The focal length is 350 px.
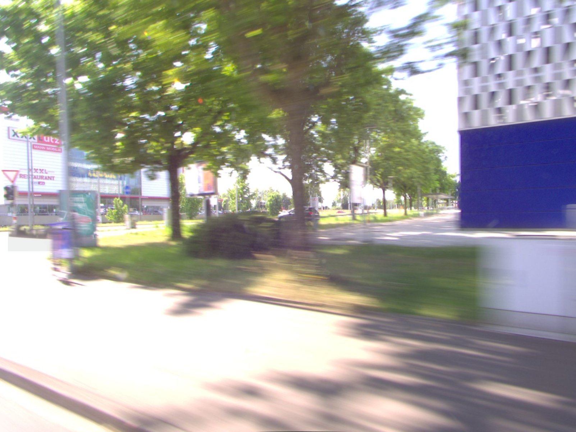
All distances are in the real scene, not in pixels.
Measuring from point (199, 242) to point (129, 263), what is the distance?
80.4 inches

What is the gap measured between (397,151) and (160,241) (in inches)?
1333

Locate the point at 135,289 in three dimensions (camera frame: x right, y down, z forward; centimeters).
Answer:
(-295, 138, 693)

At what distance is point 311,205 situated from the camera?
6.20 m

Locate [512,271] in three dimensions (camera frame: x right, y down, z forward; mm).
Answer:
(2558, 607, 3928)

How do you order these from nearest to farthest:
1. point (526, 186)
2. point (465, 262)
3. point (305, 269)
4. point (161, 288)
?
point (305, 269)
point (161, 288)
point (465, 262)
point (526, 186)

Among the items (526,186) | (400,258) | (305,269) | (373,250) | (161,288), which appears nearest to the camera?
(305,269)

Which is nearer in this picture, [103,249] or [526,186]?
[103,249]

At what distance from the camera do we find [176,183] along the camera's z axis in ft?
55.7

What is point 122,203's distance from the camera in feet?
202

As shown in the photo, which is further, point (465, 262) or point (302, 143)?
point (465, 262)

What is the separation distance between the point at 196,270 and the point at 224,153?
50.5 ft

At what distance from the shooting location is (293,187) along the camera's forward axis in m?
6.15

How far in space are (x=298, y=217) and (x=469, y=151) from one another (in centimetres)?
1444

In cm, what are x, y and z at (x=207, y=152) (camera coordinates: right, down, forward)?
(-385, -293, 1723)

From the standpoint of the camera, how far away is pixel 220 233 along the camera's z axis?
10.5 meters

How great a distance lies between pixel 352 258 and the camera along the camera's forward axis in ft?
30.7

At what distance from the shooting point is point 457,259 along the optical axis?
27.9 feet

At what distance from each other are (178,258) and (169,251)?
6.91ft

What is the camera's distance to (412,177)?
4431 cm

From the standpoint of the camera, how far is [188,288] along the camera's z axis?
6.75 metres

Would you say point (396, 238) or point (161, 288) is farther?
point (396, 238)

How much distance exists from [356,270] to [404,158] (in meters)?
37.4
